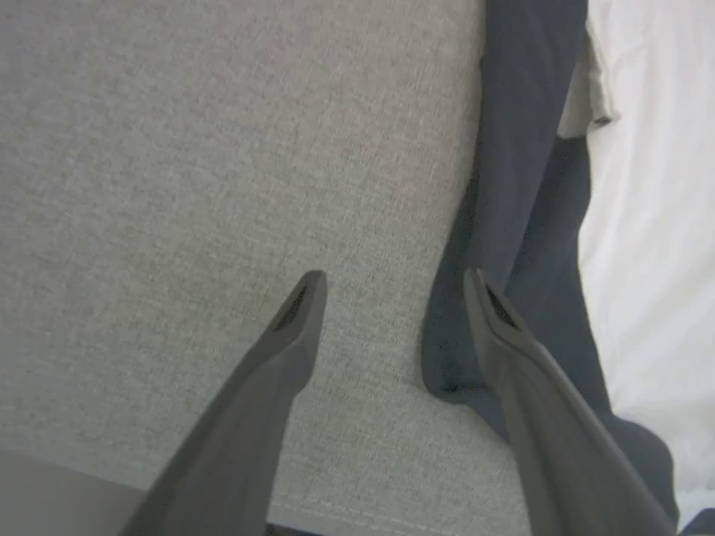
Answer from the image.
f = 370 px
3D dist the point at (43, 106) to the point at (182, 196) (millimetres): 62
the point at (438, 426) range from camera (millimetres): 158
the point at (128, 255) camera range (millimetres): 142
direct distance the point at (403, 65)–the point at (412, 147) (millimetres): 41
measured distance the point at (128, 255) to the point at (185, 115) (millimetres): 60
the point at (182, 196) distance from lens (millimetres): 146
